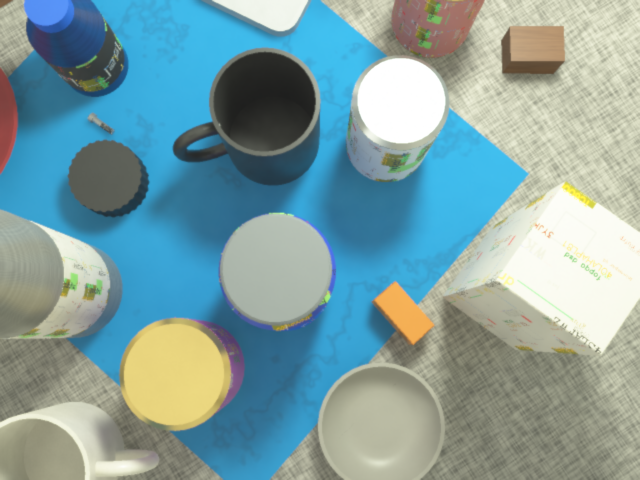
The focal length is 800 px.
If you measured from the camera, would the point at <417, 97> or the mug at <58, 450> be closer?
The point at <417, 97> is closer.

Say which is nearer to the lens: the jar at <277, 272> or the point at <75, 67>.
The jar at <277, 272> sits closer.

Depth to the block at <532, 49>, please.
Approximately 63.7 centimeters.

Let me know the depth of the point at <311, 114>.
Close to 63.8 centimeters.

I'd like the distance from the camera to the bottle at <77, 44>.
Its depth is about 56.8 centimeters.

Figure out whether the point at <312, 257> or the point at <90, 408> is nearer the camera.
The point at <312, 257>, it seems.

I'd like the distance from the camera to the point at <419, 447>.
Roughly 61.9 centimeters from the viewpoint.

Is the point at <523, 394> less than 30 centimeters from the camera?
nope

